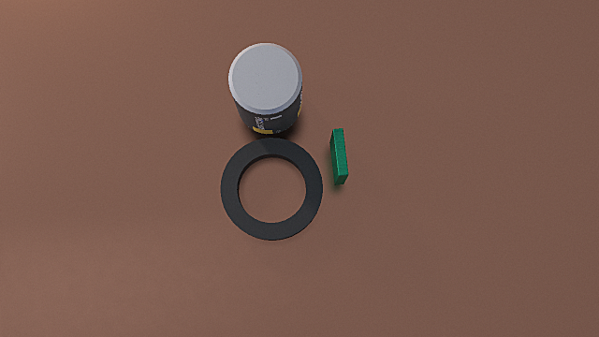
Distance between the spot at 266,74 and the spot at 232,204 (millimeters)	154 mm
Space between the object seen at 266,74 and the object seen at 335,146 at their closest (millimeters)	46 mm
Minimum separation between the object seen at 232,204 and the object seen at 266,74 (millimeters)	8 mm
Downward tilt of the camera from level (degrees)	82 deg
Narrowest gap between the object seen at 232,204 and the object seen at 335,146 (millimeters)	14 mm
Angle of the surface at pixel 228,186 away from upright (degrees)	90 deg
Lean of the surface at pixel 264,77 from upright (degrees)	90 deg
